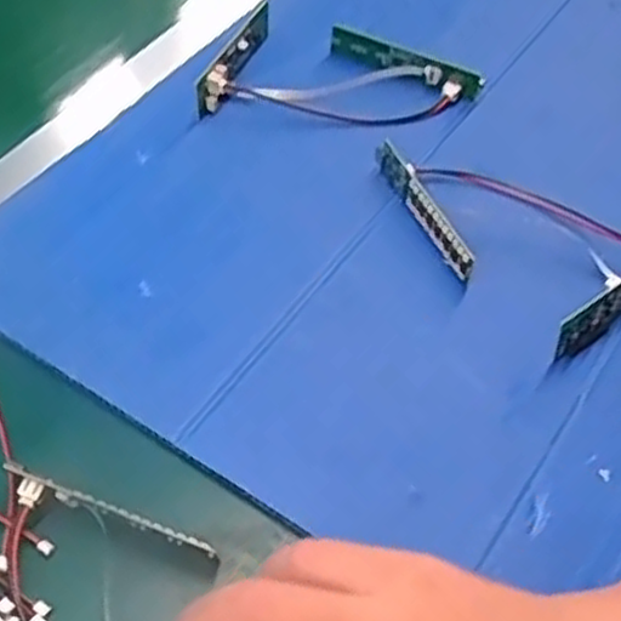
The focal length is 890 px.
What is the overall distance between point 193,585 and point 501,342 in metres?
0.165

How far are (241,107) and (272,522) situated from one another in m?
0.228

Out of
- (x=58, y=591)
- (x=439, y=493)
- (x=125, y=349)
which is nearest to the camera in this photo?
(x=58, y=591)

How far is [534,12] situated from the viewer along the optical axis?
1.778 ft

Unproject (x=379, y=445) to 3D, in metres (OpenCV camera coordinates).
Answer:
(0.026, 0.053, 0.344)

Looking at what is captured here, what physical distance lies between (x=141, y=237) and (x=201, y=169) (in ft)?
0.164

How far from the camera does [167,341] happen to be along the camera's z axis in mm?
369

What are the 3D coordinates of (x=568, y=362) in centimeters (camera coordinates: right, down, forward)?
(10.6, 2.2, 37.7)

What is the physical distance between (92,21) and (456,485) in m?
1.144

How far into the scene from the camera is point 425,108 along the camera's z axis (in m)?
0.469

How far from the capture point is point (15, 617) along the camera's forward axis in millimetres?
286

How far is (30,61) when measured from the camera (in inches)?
52.83

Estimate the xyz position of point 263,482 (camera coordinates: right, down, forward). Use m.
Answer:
(-0.018, 0.064, 0.329)

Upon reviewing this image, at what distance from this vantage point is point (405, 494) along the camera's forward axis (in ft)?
1.077

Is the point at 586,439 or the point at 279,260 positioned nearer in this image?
the point at 586,439

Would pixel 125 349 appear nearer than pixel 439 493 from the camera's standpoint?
No

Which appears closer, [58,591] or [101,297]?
[58,591]

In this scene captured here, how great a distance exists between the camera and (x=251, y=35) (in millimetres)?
489

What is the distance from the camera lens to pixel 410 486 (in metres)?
0.331

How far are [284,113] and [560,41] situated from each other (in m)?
0.176

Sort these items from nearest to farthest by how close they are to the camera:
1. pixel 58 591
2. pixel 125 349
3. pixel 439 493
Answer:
1. pixel 58 591
2. pixel 439 493
3. pixel 125 349

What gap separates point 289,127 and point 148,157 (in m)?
0.071

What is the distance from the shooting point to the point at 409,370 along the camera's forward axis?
372 mm
